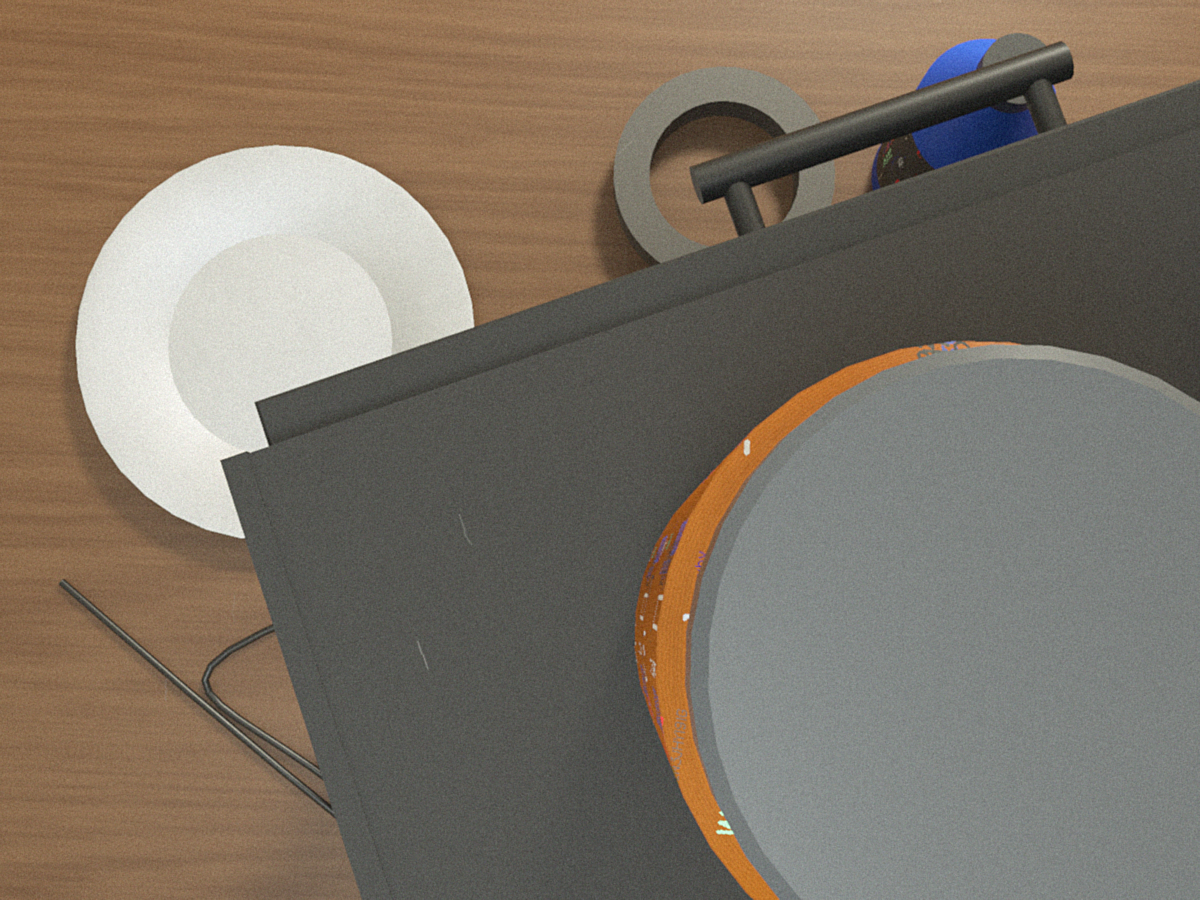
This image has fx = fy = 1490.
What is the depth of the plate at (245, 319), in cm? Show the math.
Actual span ≈ 19.8 cm
Opposite edges: (106, 448), (394, 183)
Span in pixels = √((394 − 106)² + (448 − 183)²) = 391 px
Depth = focal length × actual span / span in pixels = 1490 × 19.8 / 391 = 75.5 cm
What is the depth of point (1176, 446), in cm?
17.7
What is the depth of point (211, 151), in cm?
77.9
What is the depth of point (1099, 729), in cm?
17.4
